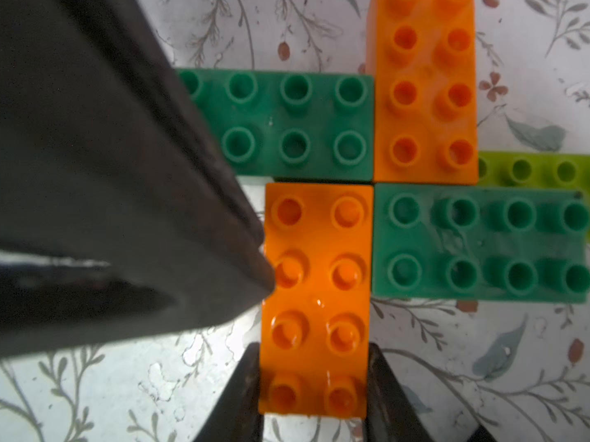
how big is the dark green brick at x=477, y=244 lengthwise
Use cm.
6.6 cm or so.
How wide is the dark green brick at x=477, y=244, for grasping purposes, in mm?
Just about 33 mm.
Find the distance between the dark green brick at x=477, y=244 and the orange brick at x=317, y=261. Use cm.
Just about 5.0 cm.
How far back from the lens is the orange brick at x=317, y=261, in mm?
86 mm, roughly.
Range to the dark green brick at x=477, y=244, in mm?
It's 86 mm away.
